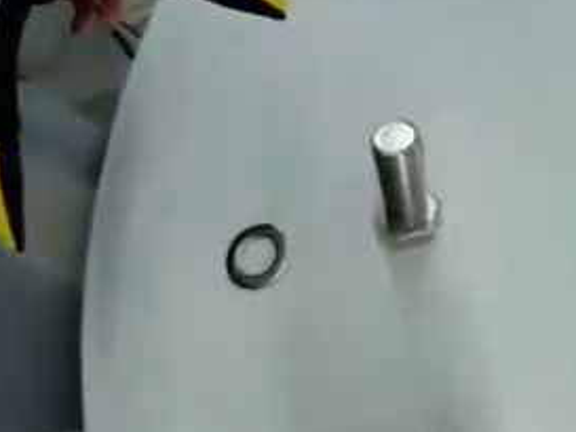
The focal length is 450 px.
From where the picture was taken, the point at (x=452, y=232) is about 20.6 cm away.
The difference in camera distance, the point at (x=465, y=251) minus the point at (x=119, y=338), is -4.6 cm.
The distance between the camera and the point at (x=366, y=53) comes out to 28.9 cm.
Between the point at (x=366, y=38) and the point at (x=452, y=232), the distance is 16.5 cm.
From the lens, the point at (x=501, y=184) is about 21.0 cm away.
